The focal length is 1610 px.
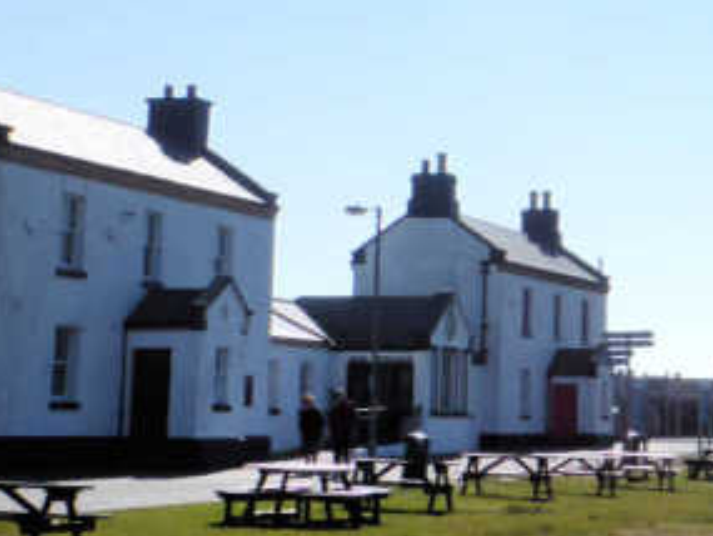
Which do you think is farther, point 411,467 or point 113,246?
point 113,246

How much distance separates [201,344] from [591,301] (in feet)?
95.7

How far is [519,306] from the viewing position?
55.9 m

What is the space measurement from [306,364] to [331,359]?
1567 millimetres

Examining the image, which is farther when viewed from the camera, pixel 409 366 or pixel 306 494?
pixel 409 366

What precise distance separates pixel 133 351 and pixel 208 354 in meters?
1.74

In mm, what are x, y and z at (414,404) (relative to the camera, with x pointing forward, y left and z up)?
(48156, -1719, -4037)

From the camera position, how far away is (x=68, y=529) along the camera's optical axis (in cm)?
1769

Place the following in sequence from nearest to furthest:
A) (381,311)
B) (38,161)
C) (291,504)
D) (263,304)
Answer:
(291,504) < (38,161) < (263,304) < (381,311)

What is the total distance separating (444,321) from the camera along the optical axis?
49187mm

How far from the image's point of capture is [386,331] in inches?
1932

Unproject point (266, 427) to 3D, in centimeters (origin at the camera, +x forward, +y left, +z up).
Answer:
(4106, 225, -398)

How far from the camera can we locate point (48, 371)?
34577 mm

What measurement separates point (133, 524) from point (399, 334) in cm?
2755

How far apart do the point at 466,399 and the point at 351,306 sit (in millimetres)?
4698

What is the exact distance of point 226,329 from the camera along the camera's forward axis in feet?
124

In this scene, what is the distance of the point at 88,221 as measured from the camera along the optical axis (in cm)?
3567

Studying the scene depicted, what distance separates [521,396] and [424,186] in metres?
8.19

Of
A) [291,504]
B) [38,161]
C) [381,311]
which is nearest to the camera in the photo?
[291,504]

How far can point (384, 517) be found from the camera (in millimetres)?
24505

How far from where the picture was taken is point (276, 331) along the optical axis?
4574 cm

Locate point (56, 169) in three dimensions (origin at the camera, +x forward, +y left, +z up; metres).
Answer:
(34.59, 6.36, 2.11)

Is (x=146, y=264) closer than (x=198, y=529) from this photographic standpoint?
No
